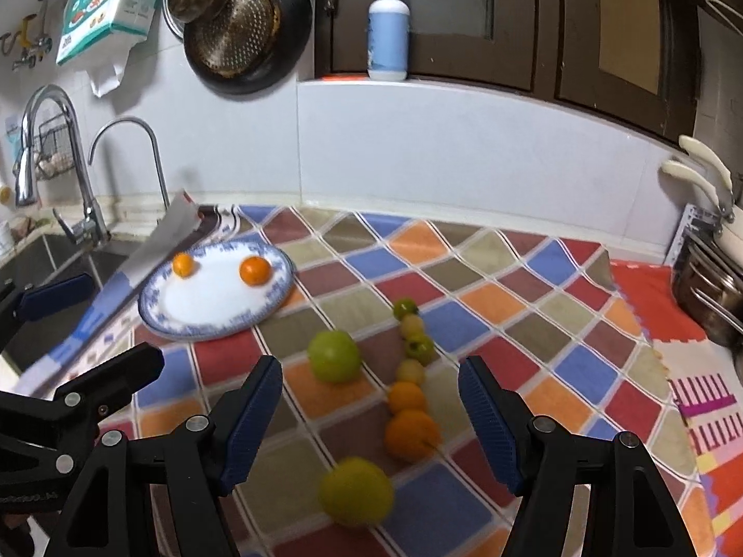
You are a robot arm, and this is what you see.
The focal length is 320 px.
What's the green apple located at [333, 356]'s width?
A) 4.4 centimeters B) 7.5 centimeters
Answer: A
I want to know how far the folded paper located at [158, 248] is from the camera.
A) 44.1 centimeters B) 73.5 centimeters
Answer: A
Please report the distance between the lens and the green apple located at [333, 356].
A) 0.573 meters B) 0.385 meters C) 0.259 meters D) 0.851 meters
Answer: C
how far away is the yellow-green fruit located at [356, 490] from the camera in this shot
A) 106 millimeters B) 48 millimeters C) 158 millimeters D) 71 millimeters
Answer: C
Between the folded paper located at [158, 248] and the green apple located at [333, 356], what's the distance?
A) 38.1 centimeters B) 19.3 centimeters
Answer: A
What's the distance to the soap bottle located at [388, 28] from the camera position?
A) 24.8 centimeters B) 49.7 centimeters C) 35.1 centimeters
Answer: C
